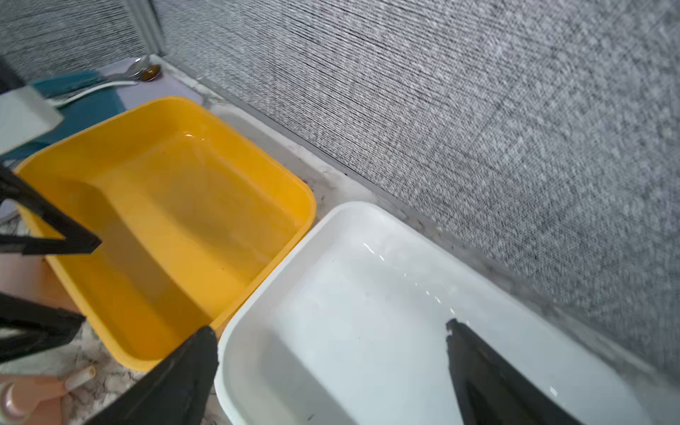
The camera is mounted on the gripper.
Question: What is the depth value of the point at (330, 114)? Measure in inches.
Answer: 17.0 inches

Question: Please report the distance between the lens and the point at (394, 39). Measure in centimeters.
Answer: 30.1 centimeters

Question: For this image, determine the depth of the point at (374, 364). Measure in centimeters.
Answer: 28.0 centimeters

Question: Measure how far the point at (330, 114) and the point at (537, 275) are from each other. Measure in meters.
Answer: 0.409 meters

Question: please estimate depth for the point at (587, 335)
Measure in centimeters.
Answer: 31.2 centimeters

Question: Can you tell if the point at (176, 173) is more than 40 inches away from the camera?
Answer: no

